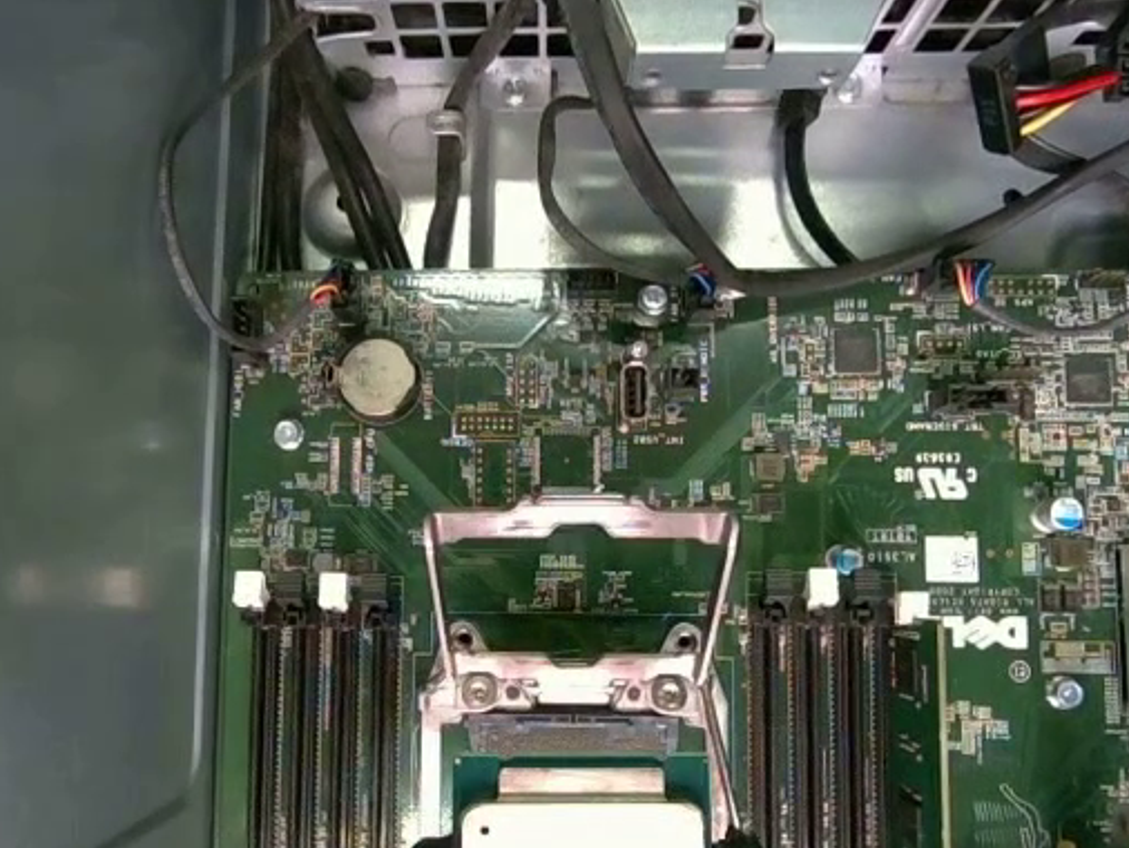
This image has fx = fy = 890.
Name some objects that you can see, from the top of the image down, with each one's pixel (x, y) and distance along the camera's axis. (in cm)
black cable: [300, 25], 22.6 cm
black cable: [797, 110], 23.5 cm
black cable: [581, 244], 24.1 cm
metal CPU socket bracket: [677, 681], 21.4 cm

